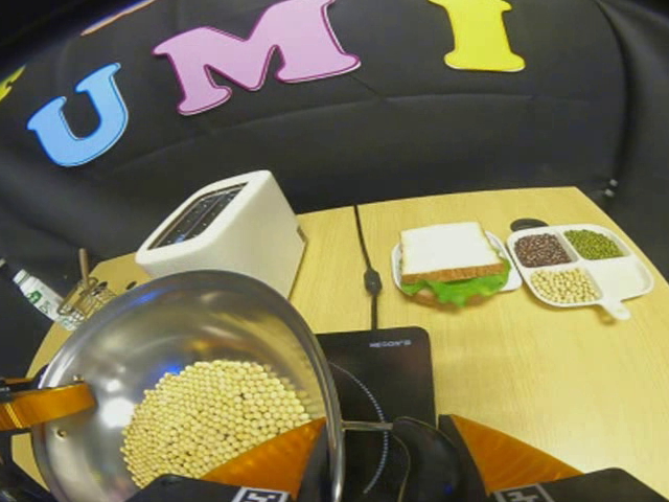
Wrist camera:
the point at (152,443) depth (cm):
16
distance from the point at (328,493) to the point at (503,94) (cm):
68
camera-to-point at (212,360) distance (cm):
22
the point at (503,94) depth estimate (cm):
47
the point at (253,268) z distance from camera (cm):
34
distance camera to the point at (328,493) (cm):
8
